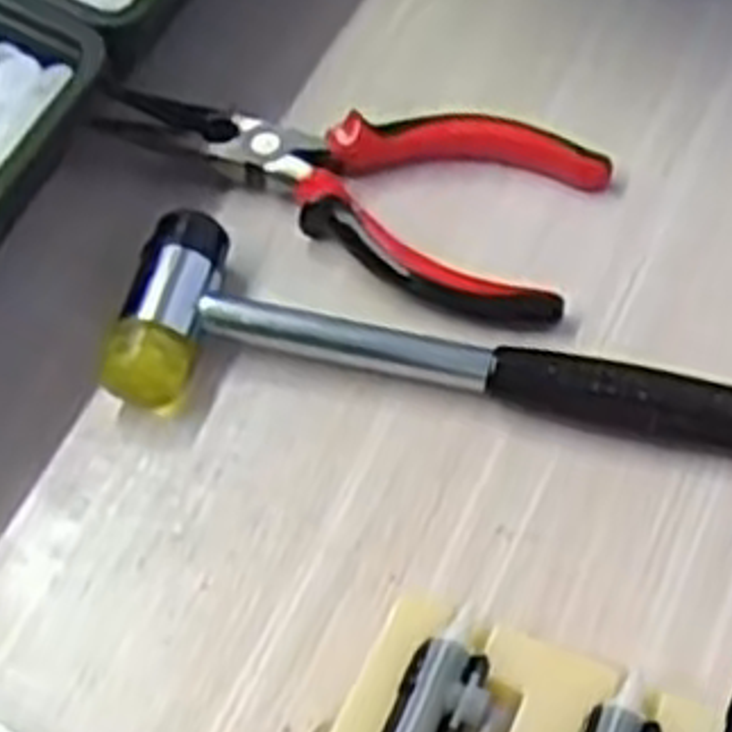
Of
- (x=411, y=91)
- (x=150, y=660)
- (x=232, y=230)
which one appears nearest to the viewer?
(x=150, y=660)

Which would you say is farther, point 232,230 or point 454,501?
point 232,230

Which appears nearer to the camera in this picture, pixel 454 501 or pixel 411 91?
pixel 454 501

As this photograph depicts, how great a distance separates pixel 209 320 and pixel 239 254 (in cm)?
3.7

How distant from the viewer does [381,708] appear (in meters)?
0.346

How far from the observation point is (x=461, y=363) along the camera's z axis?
1.358 ft

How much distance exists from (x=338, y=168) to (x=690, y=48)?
0.126 metres

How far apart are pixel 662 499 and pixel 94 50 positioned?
206 millimetres

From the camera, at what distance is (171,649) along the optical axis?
381mm

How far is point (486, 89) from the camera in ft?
1.654

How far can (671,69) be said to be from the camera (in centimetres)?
48.1

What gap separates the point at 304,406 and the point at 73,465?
0.067m

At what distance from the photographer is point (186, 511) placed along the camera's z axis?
1.325 feet

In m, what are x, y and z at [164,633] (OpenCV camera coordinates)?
(-0.054, 0.072, 0.384)

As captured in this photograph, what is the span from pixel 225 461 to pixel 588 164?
146 mm

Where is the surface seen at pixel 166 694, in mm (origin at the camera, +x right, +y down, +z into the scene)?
(-52, 86, 374)

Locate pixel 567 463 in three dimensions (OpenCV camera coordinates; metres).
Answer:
(0.058, 0.028, 0.409)

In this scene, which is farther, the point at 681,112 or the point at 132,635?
the point at 681,112

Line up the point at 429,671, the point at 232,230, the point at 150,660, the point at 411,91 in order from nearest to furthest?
1. the point at 429,671
2. the point at 150,660
3. the point at 232,230
4. the point at 411,91

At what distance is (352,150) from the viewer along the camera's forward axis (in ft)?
1.502

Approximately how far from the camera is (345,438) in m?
0.413

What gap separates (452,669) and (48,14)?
0.224m

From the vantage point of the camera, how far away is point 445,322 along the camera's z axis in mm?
431
